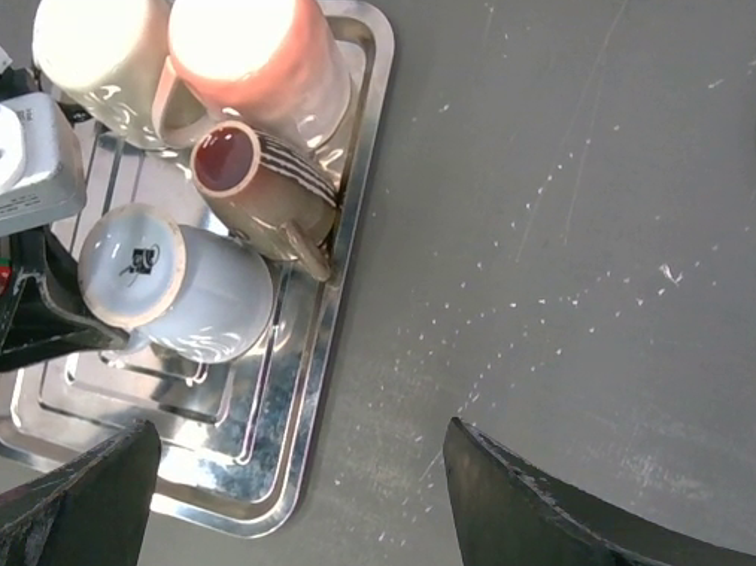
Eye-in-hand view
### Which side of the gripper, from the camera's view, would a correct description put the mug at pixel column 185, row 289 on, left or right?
left

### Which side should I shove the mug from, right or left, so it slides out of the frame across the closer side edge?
right

